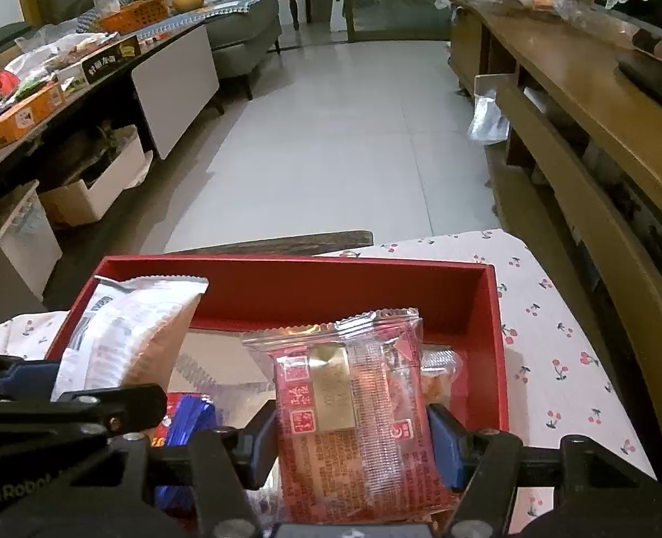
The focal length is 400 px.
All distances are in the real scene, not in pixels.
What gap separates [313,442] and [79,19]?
2272 mm

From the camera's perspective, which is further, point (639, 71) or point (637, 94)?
point (639, 71)

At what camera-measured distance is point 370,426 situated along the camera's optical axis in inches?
4.84

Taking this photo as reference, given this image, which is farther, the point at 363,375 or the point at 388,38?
the point at 388,38

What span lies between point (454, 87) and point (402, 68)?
364 mm

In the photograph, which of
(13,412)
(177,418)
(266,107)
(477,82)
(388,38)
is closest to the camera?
(13,412)

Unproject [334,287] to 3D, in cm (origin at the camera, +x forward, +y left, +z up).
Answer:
(26.6, -0.2, -1.2)

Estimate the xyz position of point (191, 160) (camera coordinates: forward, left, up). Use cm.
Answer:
(120.3, 43.8, 35.0)

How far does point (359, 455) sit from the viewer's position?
0.391 feet

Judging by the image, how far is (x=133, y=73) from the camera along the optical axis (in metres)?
0.82

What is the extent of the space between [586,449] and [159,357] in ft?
0.51

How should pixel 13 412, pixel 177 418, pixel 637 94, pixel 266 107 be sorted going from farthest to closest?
pixel 266 107 > pixel 637 94 > pixel 177 418 > pixel 13 412

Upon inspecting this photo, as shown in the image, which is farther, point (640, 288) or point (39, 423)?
point (640, 288)

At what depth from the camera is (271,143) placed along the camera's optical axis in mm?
1222

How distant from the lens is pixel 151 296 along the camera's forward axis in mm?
168

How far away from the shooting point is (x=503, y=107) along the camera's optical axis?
0.61 metres

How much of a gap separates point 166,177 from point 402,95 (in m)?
0.89

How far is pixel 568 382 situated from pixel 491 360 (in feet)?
0.33

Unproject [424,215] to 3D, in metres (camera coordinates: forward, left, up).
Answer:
(0.867, -0.203, 0.119)

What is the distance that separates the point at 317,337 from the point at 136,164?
0.93m

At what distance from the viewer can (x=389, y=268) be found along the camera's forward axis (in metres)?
0.24

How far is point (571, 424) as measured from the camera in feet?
0.73

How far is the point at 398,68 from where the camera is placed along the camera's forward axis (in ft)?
5.62
